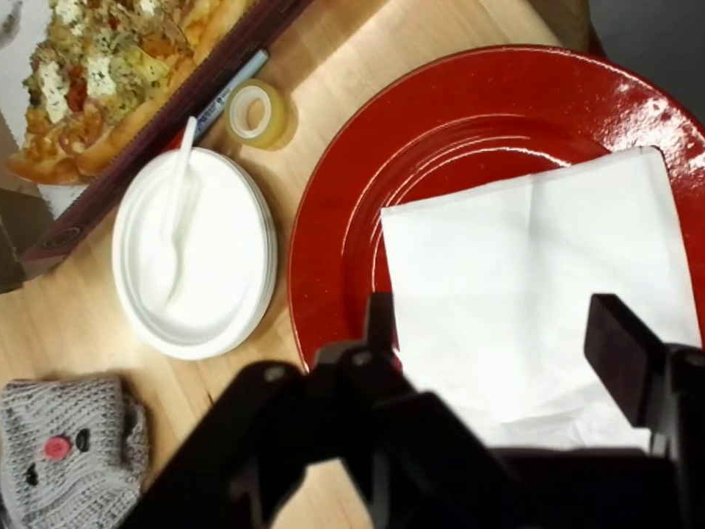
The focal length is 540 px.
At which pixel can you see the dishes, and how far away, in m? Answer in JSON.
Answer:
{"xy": [219, 256], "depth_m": 0.399}

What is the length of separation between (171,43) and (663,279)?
1.191ft

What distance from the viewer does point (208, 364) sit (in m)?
0.427

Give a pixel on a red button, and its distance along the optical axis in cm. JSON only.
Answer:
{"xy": [56, 447], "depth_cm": 45.3}

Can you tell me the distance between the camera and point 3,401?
490 millimetres

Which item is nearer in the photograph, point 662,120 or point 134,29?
point 662,120

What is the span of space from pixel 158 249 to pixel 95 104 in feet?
0.429

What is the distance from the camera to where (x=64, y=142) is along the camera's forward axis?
46.3cm

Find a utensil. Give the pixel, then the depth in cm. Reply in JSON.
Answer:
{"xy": [161, 267], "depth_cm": 42.5}

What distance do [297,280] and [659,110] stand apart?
227 mm

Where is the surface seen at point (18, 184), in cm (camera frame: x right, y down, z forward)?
(-30.6, -7.4, 52.4)

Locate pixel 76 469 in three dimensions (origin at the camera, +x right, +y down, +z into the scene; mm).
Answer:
(-220, 165, 452)

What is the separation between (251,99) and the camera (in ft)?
1.280

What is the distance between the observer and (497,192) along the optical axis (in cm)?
30.0

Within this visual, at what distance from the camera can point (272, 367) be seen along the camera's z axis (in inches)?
4.52

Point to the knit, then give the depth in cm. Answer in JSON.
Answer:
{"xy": [73, 477], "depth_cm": 45.3}

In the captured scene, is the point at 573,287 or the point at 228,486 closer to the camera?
the point at 228,486

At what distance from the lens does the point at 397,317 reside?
336 mm

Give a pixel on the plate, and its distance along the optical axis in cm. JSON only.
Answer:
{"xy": [433, 99], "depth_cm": 30.1}

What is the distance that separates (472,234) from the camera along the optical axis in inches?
12.18

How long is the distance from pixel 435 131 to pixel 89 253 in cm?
33.5

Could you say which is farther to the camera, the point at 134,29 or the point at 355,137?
the point at 134,29

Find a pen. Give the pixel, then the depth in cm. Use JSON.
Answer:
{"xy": [234, 85], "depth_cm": 39.1}
